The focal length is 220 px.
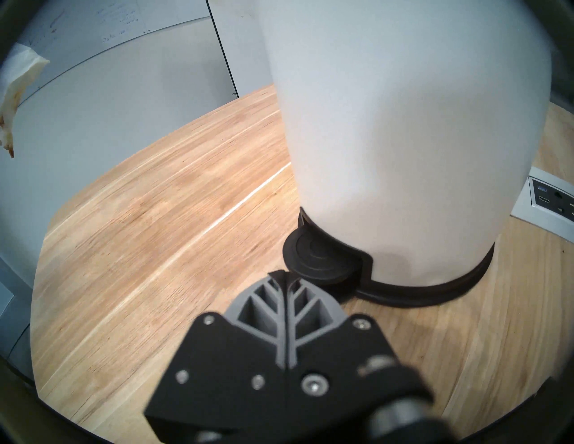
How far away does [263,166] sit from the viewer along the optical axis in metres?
0.34

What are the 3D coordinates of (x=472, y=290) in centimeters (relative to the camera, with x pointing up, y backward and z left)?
(-5.5, -13.9, -14.0)

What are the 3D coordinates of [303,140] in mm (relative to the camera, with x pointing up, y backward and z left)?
(39, -111, -10)

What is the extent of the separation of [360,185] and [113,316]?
0.832 feet

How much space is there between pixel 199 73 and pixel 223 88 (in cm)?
27.1

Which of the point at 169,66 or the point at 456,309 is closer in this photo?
the point at 456,309

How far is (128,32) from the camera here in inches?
46.75

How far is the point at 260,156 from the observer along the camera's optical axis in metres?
0.37

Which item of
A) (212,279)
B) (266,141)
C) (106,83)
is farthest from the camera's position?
(106,83)

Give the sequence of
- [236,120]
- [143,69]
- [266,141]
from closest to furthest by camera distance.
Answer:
[266,141] < [236,120] < [143,69]

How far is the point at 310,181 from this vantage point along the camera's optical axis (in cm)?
12.9

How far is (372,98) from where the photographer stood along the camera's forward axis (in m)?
0.07

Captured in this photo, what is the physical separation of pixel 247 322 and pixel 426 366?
4.66 inches

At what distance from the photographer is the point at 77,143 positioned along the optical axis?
4.123ft

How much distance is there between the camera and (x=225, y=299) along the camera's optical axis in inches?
7.20

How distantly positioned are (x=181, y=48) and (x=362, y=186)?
213.2 centimetres

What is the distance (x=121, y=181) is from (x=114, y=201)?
9.4 cm

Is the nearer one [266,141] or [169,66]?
[266,141]

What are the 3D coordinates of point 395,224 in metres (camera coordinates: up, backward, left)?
(-0.004, -0.106, -0.056)

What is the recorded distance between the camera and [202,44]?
1633 millimetres

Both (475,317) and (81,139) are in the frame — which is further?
(81,139)

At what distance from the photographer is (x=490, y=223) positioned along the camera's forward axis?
9.8 centimetres

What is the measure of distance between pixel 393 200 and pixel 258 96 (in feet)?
2.48
